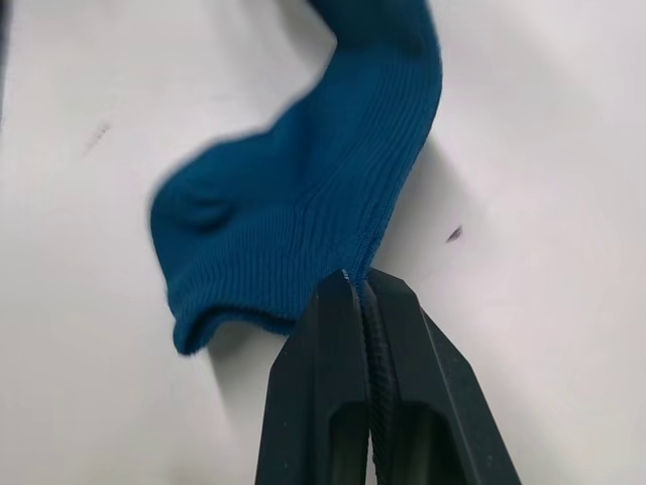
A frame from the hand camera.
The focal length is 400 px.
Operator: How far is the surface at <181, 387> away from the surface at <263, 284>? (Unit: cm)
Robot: The distance is about 4.4cm.
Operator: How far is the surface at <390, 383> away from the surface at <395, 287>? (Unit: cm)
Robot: The distance is about 2.3cm.
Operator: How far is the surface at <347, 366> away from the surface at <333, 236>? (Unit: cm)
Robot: The distance is about 5.4cm.
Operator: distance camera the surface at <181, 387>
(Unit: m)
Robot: I'd say 0.120m.
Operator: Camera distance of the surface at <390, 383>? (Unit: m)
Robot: 0.061m or so.
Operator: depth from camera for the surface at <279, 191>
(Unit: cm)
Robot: Looks like 13.1cm.
